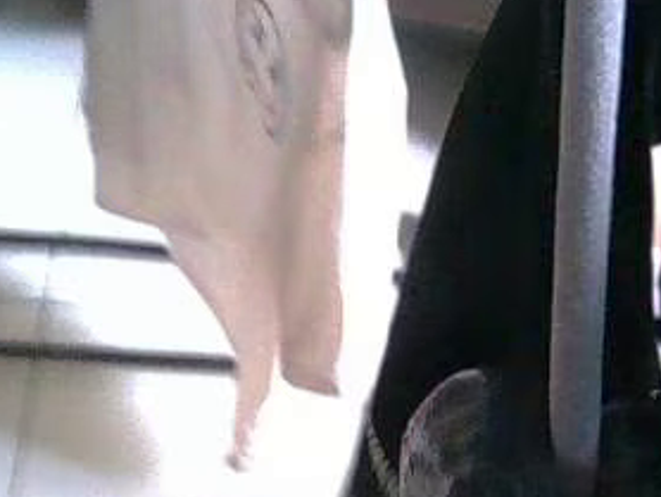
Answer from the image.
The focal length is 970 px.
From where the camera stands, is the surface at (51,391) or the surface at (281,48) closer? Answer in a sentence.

The nearer one is the surface at (281,48).

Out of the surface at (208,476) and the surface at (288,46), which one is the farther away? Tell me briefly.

The surface at (208,476), I'd say.

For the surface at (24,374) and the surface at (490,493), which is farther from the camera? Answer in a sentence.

I think the surface at (24,374).

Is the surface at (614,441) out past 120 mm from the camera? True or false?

False

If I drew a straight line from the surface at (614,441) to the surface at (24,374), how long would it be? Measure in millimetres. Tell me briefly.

roughly 907 mm

